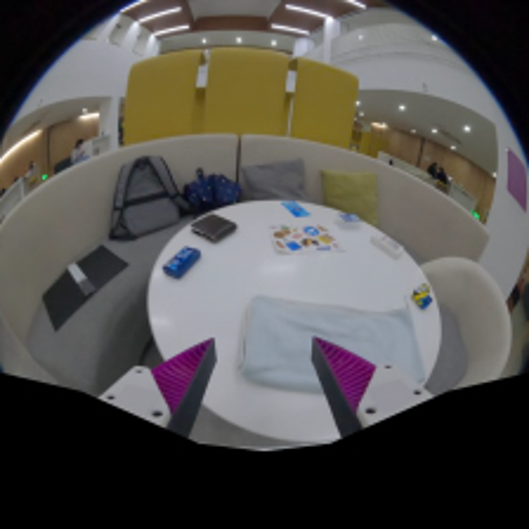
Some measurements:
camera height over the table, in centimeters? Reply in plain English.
It's 32.9 cm up.
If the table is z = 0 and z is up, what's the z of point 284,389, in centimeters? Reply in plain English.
It's 0.0 cm up.
